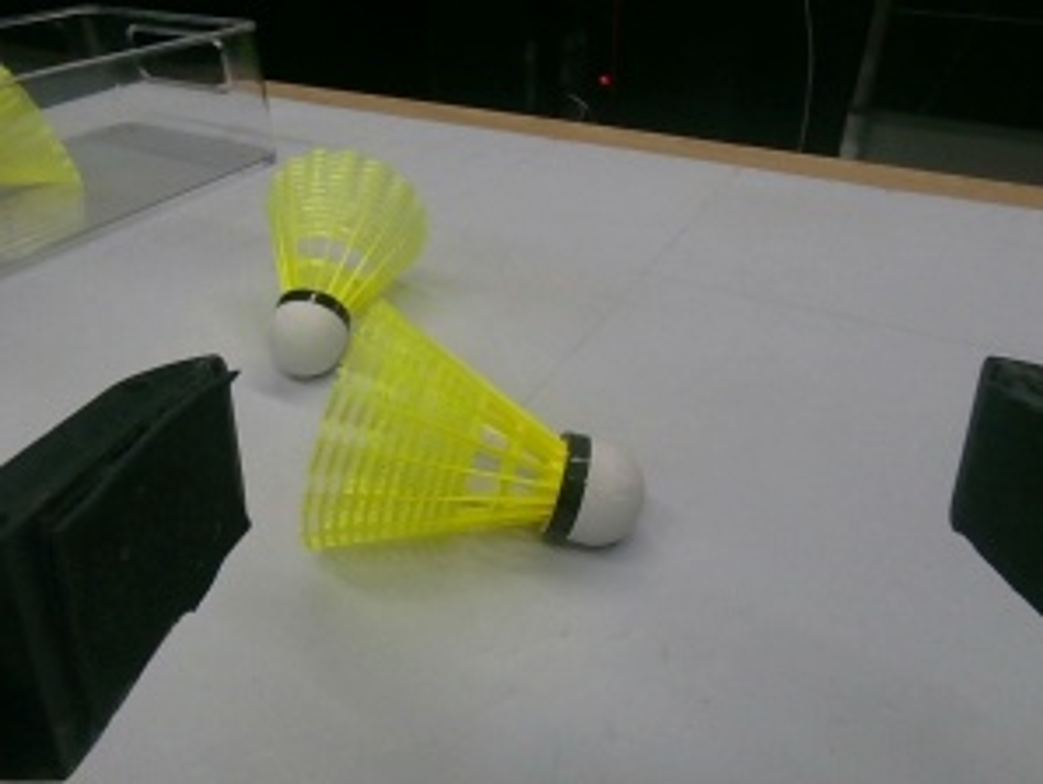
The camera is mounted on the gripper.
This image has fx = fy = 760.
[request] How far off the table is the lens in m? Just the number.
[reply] 0.152
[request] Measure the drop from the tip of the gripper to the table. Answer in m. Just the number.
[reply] 0.084
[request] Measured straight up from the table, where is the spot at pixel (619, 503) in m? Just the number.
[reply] 0.019
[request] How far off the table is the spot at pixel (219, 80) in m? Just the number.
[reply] 0.054
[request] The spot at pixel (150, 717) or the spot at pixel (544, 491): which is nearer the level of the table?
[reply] spot at pixel (150, 717)
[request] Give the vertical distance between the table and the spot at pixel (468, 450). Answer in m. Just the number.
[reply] 0.031
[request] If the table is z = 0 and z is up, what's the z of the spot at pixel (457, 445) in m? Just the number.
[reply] 0.033
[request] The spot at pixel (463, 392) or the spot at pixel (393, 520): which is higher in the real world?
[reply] spot at pixel (463, 392)
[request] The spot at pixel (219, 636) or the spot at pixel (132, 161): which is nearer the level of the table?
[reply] spot at pixel (219, 636)
